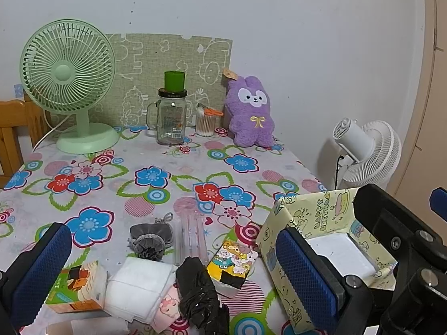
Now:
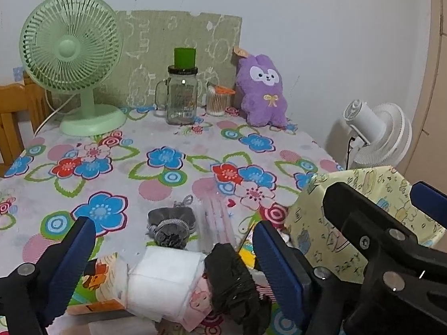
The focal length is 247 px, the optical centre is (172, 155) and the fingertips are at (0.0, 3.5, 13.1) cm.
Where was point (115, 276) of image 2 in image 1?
[95, 280]
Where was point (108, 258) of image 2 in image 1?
[90, 265]
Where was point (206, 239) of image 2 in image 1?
[180, 253]
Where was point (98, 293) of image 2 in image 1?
[79, 294]
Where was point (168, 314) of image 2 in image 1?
[138, 316]
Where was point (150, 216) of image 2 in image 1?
[132, 230]
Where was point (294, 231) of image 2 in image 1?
[263, 248]
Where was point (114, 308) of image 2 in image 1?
[93, 308]
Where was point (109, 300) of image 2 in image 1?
[88, 300]
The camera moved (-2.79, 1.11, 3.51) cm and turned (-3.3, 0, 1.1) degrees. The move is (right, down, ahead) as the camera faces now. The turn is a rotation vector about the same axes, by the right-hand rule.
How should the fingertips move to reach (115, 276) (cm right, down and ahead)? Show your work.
Match in image 1: (95, 280)
Lens distortion: too large to triangulate
Depth ≈ 20.1 cm
Right of the camera ≈ -5.2 cm
Down from the camera ≈ 11.1 cm
From the fingertips = (right, down, depth) - fingertips = (-5.2, 11.1, 20.1) - (0.0, 3.5, 13.1) = (-5.2, 7.6, 7.0) cm
Is that point where the fingertips would close? no
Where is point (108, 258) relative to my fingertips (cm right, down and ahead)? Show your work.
Match in image 1: (90, 265)
Lens distortion: too large to triangulate
Depth ≈ 21.8 cm
Right of the camera ≈ -6.2 cm
Down from the camera ≈ 10.0 cm
From the fingertips = (right, down, depth) - fingertips = (-6.2, 10.0, 21.8) - (0.0, 3.5, 13.1) = (-6.2, 6.5, 8.7) cm
Is that point where the fingertips would close? no
